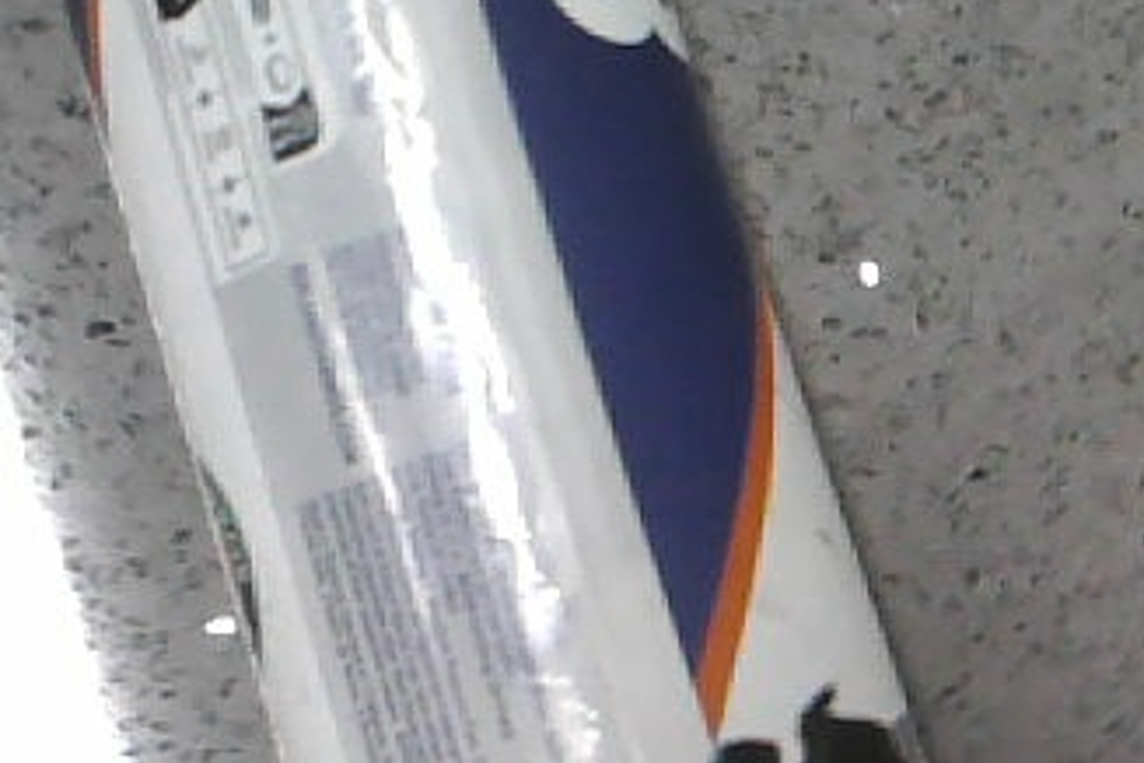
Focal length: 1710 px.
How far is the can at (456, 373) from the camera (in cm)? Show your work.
Actual size ≈ 6.2 cm
Edges: (196, 456), (759, 278)
Size in pixels = √((759 - 196)² + (456 - 278)²) = 590 px
Distance = focal length · actual size / size in pixels = 1710 · 6.2 / 590 = 18.0 cm
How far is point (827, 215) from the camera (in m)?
0.25
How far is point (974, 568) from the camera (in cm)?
24.8
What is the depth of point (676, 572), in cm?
16.8
